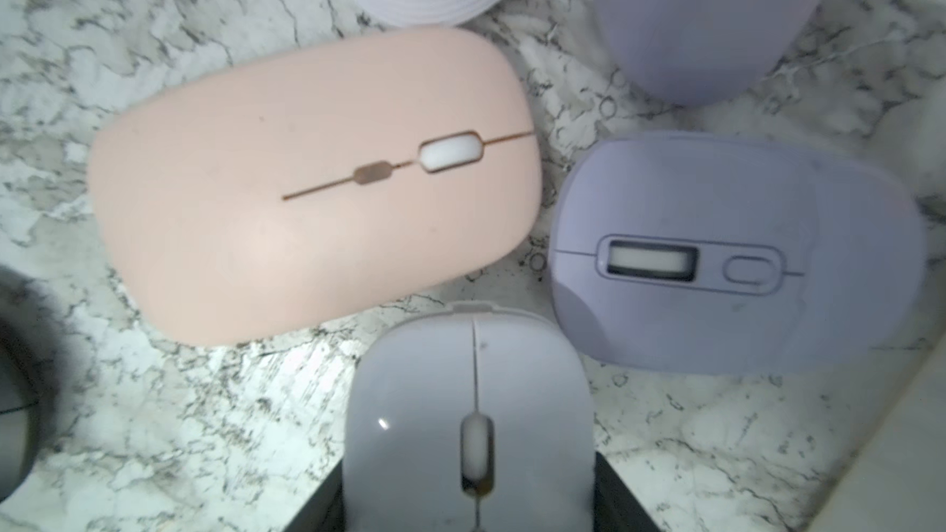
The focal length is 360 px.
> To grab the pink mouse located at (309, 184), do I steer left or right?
left
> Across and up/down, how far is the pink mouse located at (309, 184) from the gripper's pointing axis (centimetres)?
3.8 cm left, 6.9 cm up
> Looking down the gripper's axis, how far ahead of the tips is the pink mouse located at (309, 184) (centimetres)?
1.7 cm
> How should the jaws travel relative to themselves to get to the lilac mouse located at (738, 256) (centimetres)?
6.0 cm right, 5.4 cm up, 1.5 cm forward
